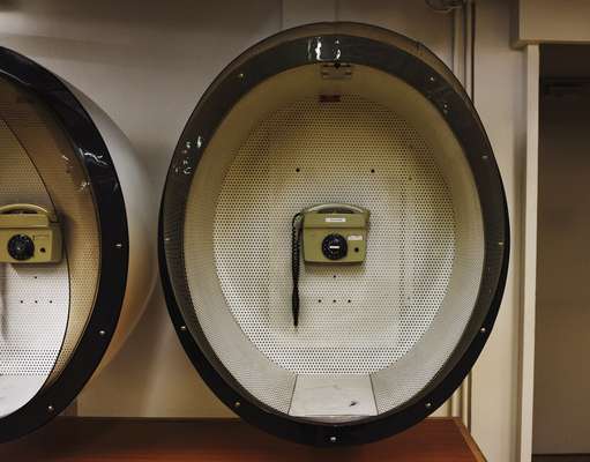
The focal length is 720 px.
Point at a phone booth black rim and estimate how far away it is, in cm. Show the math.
Pixel: (482, 176)
Edge pixels: (329, 442), (346, 23)
Span in pixels = √((346 - 329)² + (442 - 23)²) = 419 px
True span ≈ 105.0 cm
Depth = focal length · true span / span in pixels = 720 · 105.0 / 419 = 180.4 cm
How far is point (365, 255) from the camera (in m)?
2.153
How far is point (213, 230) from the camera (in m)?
2.149
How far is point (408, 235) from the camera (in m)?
2.171
